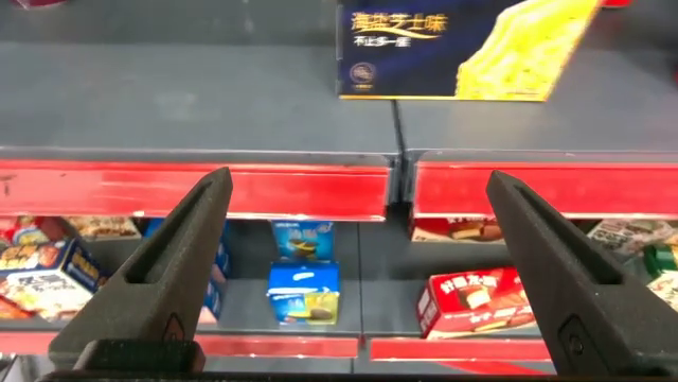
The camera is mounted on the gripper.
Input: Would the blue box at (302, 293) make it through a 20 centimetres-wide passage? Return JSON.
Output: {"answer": true}
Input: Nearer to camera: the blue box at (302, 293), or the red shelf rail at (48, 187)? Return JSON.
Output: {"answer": "red shelf rail"}
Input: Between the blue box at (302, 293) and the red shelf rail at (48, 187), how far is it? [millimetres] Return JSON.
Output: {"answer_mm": 311}
